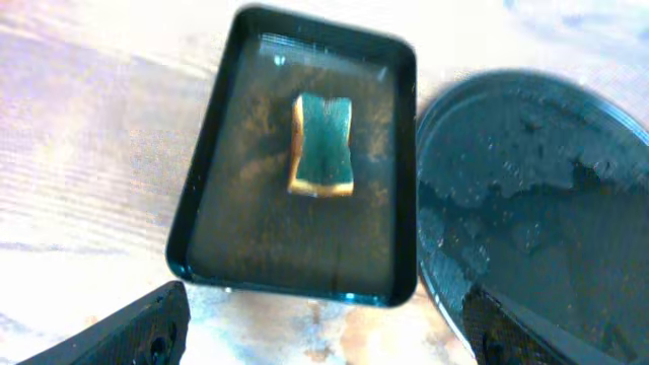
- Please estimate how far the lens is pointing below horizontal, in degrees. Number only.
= 66
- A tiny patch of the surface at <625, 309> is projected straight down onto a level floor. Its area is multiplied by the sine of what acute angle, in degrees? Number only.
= 90
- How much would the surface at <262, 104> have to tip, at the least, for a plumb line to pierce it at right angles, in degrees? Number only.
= 1
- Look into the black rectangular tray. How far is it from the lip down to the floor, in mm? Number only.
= 31
